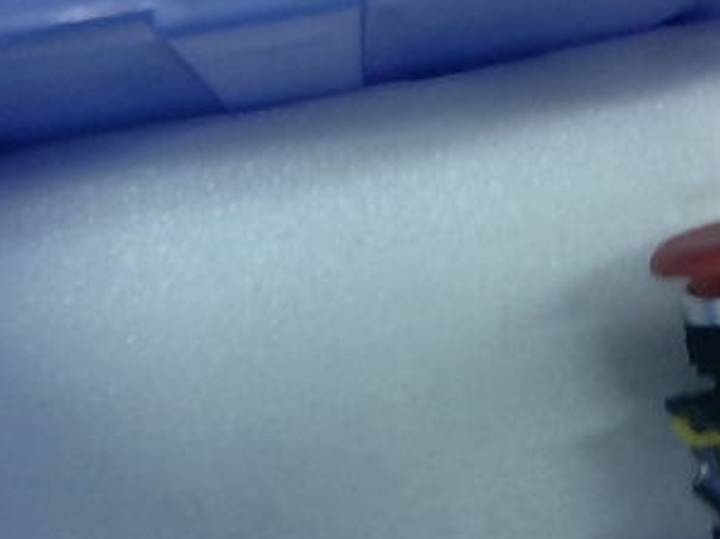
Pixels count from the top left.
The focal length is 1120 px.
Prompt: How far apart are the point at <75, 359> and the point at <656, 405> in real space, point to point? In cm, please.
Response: 14.3 cm

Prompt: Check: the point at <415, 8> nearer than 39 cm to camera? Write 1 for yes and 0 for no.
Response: 1

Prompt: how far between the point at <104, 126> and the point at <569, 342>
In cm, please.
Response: 12.2 cm

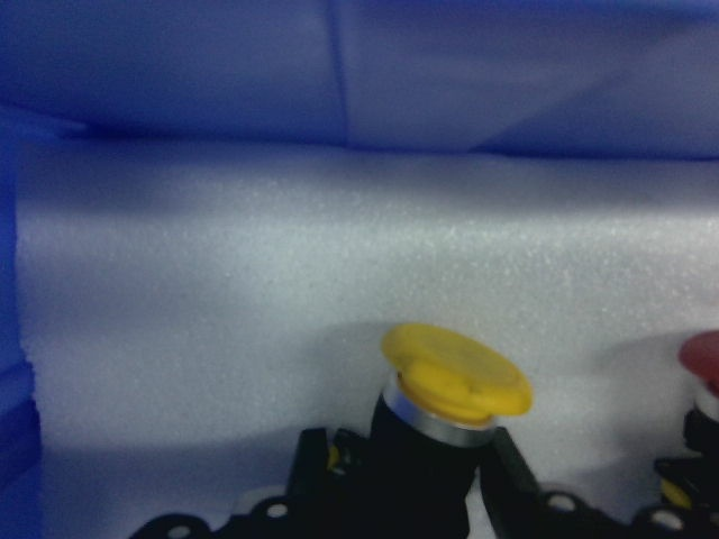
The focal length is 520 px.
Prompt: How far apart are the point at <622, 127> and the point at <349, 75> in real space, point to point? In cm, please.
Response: 5.5 cm

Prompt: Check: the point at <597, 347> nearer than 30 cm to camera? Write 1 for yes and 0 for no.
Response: 1

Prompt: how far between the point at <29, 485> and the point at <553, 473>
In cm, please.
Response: 15.7 cm

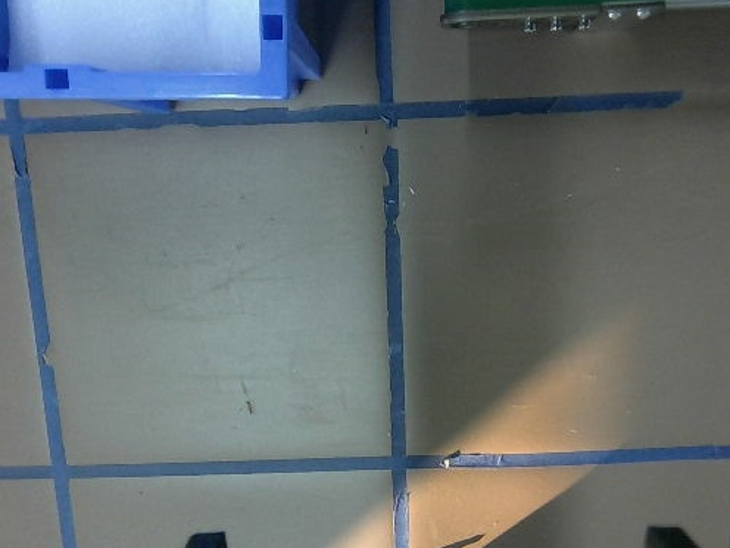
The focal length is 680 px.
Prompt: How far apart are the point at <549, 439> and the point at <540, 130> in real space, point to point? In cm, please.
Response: 21.0 cm

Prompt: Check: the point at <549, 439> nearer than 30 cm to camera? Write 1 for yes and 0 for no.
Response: 0

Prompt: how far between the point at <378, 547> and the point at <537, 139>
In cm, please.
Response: 30.5 cm

